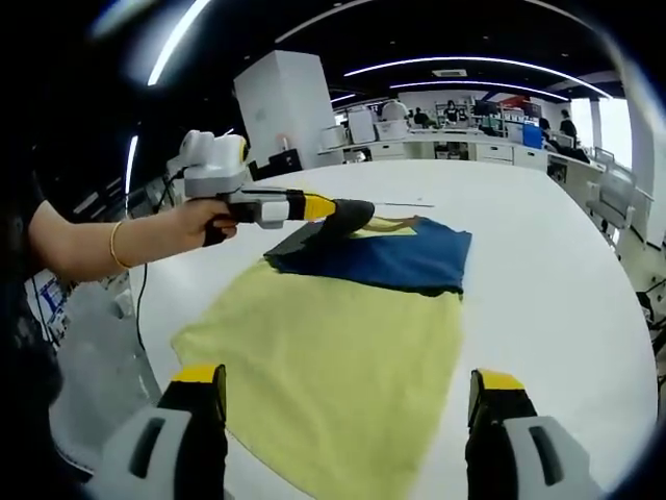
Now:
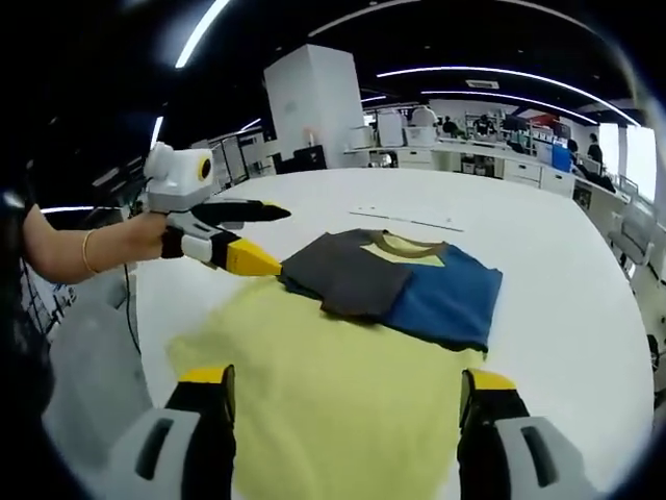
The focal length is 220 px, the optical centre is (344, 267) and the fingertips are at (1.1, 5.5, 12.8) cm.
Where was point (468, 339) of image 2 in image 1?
[444, 283]
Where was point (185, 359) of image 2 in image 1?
[190, 345]
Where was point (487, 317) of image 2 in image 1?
[459, 267]
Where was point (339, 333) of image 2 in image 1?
[331, 298]
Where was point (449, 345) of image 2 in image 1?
[427, 292]
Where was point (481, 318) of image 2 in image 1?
[453, 268]
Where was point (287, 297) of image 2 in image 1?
[280, 277]
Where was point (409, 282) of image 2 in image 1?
[387, 250]
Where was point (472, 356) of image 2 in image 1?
[450, 299]
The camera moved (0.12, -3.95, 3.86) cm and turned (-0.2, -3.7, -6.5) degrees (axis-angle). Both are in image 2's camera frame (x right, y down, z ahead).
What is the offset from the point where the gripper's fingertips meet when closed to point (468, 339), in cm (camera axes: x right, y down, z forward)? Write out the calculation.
Same point in image 1: (444, 283)
Lens distortion: too large to triangulate
Depth ≈ 19.2 cm
Right of the camera ≈ 12.8 cm
Down from the camera ≈ 7.3 cm
Offset = (right, down, depth) − fingertips = (12.8, 7.3, 19.2) − (1.1, 5.5, 12.8) = (11.7, 1.8, 6.4) cm
Would the fingertips close on that exact spot? no
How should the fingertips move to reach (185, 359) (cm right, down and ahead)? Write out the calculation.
Same point in image 1: (190, 345)
Lens distortion: too large to triangulate
Depth ≈ 22.4 cm
Right of the camera ≈ -21.7 cm
Down from the camera ≈ 12.6 cm
Offset = (right, down, depth) − fingertips = (-21.7, 12.6, 22.4) − (1.1, 5.5, 12.8) = (-22.8, 7.1, 9.6) cm
Would the fingertips close on that exact spot? no
